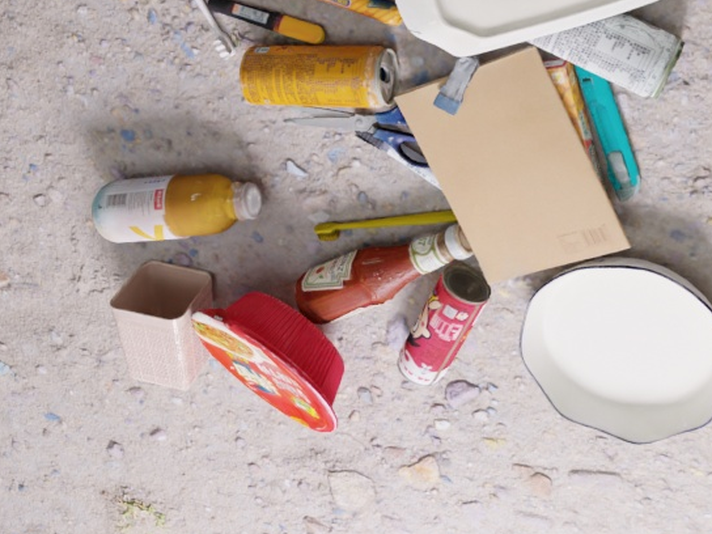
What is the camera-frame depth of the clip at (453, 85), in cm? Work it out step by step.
Edges: (474, 56), (447, 114)
Real size across the view ≈ 5.7 cm
Size in the image = √((474 - 447)² + (114 - 56)²) = 64 px
Focal length ≈ 1200 px
Depth = focal length × real size / size in the image = 1200 × 5.7 / 64 = 106.9 cm
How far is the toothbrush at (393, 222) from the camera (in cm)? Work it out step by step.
Edges: (315, 233), (455, 214)
Real size across the view ≈ 14.2 cm
Size in the image = √((455 - 315)² + (233 - 214)²) = 141 px
Depth = focal length × real size / size in the image = 1200 × 14.2 / 141 = 120.9 cm
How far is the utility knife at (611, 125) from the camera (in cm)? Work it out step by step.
Edges: (585, 69), (625, 200)
Real size across the view ≈ 12.3 cm
Size in the image = √((625 - 585)² + (200 - 69)²) = 137 px
Depth = focal length × real size / size in the image = 1200 × 12.3 / 137 = 107.7 cm
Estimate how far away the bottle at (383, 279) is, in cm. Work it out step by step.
Edges: (295, 302), (467, 241)
Real size across the view ≈ 18.5 cm
Size in the image = √((467 - 295)² + (302 - 241)²) = 182 px
Depth = focal length × real size / size in the image = 1200 × 18.5 / 182 = 122.0 cm
